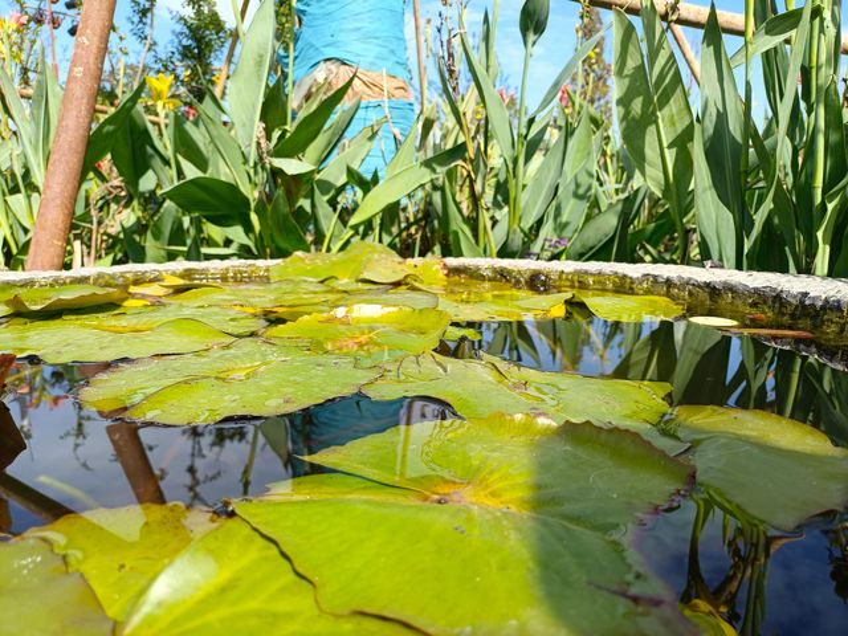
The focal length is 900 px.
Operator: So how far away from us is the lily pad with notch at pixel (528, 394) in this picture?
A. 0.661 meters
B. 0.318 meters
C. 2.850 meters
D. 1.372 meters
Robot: A
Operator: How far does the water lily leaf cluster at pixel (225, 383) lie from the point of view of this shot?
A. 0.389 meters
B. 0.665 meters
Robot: B
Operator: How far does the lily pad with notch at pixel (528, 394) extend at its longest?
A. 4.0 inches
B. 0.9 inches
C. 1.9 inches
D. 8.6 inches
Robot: D
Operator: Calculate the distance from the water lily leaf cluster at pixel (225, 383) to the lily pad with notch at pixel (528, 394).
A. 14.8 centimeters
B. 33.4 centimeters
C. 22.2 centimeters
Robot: C
